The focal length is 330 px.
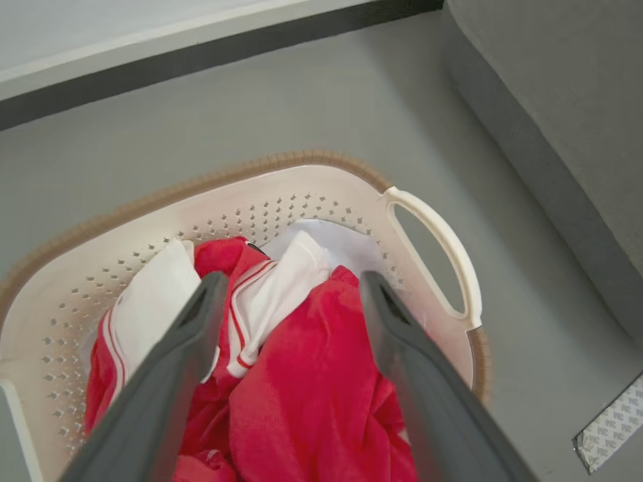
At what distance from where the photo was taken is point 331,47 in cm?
51.5

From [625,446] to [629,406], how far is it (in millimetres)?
46

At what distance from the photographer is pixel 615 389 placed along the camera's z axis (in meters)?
0.41

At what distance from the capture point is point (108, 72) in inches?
14.69

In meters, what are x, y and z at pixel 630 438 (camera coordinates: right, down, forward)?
(0.364, 0.232, 0.389)

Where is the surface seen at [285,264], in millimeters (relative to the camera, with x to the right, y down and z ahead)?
(-31, 20, 281)

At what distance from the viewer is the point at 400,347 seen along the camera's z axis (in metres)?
0.08

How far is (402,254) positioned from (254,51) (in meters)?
0.38

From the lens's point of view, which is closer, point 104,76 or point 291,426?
point 291,426

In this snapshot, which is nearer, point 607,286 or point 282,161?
point 282,161

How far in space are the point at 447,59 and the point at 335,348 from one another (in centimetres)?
41.5

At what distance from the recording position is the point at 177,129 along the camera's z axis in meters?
0.41

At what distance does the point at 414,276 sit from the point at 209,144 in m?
0.30

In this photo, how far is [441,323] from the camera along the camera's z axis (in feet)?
0.82

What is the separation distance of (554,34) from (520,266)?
0.26m

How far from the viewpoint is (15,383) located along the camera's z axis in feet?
0.55

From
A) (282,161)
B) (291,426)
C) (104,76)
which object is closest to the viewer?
(291,426)

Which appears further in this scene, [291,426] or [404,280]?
[404,280]

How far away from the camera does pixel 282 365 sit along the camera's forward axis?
0.713 feet

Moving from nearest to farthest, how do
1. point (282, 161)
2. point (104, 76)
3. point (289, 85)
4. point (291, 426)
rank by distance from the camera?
point (291, 426), point (282, 161), point (104, 76), point (289, 85)

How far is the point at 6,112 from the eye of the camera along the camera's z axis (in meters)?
0.34

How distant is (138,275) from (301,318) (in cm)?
13.4

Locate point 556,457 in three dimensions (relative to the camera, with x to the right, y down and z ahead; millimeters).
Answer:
(259, 239, 364)
